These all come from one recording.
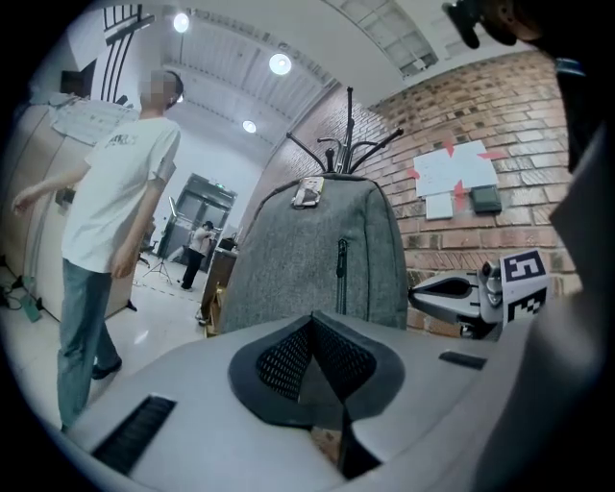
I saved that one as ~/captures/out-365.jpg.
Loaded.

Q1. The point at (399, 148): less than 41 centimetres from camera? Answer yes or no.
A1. No

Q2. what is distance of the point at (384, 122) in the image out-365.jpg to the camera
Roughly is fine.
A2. 69 centimetres

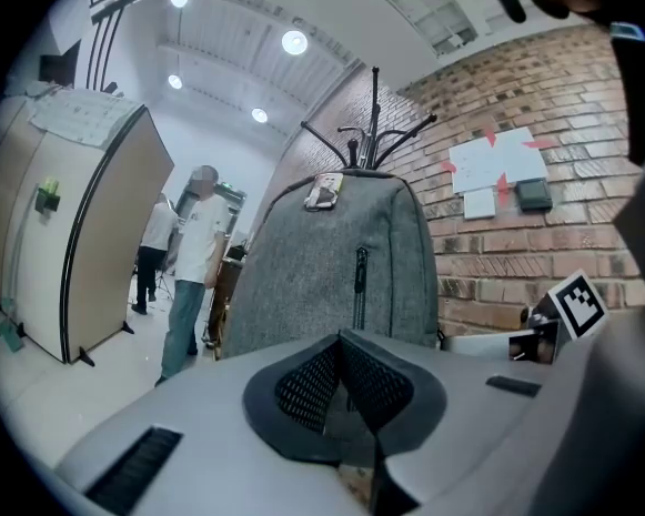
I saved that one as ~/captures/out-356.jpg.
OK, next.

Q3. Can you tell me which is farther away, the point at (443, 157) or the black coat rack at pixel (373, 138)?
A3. The point at (443, 157)

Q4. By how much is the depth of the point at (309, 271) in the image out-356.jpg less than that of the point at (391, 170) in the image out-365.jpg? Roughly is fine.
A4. 40 centimetres

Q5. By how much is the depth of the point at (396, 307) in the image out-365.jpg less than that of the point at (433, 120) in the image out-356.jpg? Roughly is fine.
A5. 11 centimetres

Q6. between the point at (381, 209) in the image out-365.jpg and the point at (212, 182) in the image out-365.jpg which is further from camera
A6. The point at (212, 182) in the image out-365.jpg

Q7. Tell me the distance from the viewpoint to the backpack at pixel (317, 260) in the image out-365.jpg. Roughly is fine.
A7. 17 centimetres

